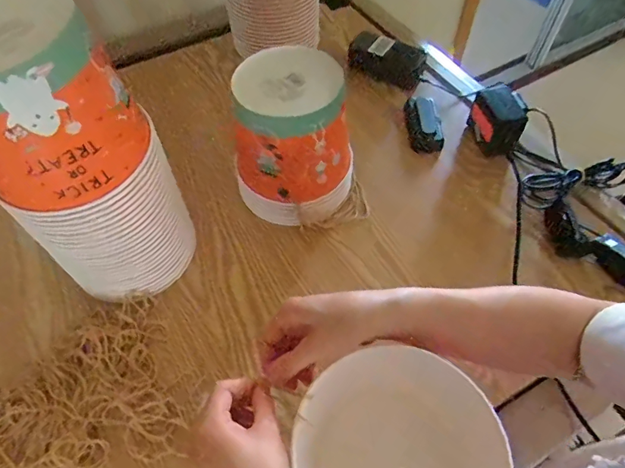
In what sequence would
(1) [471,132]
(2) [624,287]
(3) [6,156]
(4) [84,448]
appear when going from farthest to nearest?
(1) [471,132]
(2) [624,287]
(4) [84,448]
(3) [6,156]

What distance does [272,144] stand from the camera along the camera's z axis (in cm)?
50.0

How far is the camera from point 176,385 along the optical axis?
0.49 meters

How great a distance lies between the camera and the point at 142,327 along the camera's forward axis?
20.39 inches

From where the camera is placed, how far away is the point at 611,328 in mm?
358

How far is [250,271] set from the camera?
56.2cm

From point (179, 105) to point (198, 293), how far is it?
19.03 inches

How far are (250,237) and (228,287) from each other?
0.254ft

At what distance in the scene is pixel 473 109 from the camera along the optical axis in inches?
26.84

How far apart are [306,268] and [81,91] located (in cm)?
33.6

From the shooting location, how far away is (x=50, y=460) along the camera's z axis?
0.42 metres

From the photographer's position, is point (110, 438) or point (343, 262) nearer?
point (110, 438)

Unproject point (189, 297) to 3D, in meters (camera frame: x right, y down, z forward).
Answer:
(-0.155, 0.080, 0.545)

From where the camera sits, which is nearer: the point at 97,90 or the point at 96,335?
the point at 97,90

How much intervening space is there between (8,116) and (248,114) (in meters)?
0.23

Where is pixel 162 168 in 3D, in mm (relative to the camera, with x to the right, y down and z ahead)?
(-167, -73, 482)

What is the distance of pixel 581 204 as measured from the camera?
1.993 ft

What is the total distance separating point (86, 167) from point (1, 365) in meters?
0.30

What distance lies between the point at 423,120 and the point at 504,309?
0.38 meters

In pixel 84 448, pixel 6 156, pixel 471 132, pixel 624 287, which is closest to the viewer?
pixel 6 156

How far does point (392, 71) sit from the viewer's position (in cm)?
77.2

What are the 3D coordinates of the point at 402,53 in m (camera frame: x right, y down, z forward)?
(0.154, -0.310, 0.752)

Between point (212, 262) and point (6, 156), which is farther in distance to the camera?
point (212, 262)
